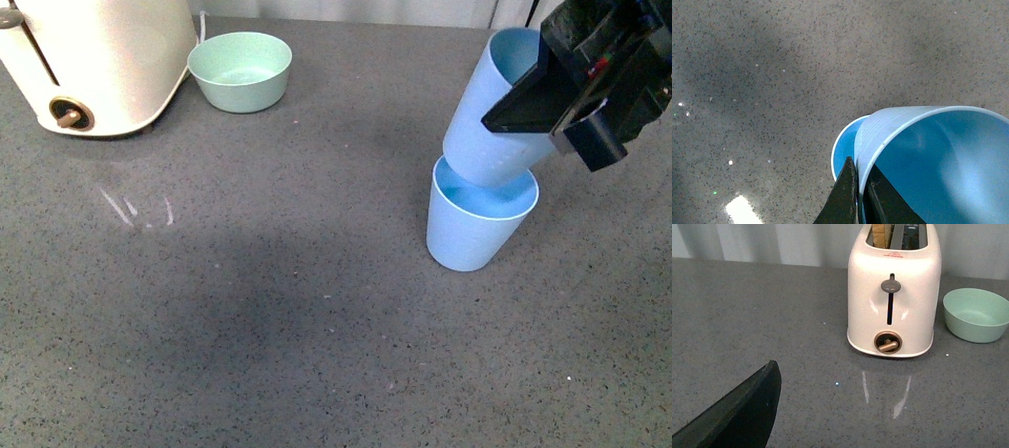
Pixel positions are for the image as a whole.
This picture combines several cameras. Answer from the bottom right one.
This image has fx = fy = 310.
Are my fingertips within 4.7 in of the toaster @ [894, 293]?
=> no
